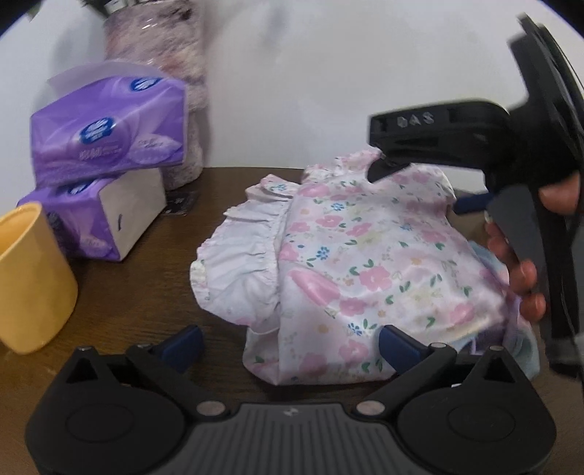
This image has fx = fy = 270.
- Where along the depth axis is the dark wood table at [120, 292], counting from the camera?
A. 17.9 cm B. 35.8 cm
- A.
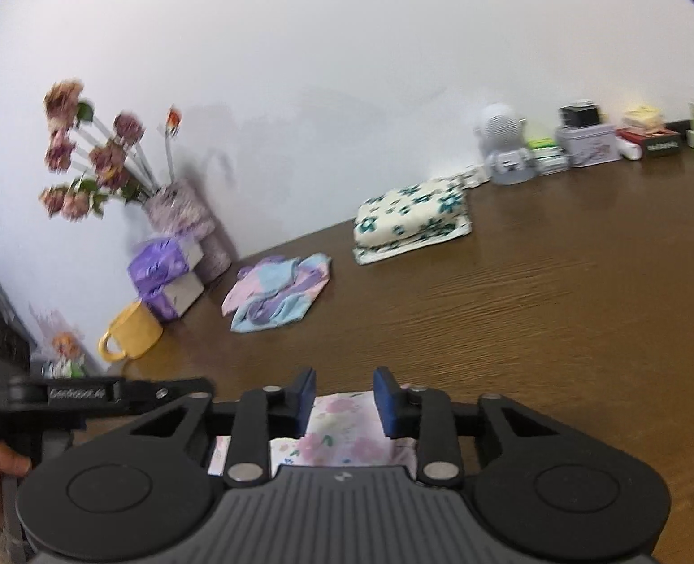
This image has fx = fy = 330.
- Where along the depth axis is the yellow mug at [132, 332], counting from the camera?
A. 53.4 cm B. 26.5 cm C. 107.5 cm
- A.
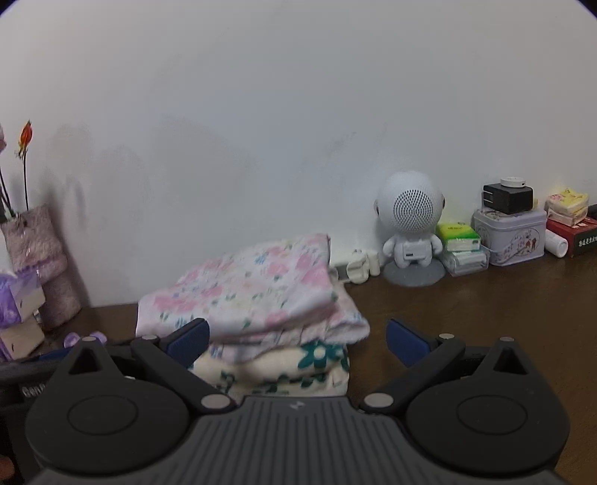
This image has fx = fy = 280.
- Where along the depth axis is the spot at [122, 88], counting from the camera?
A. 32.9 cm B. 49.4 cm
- A.
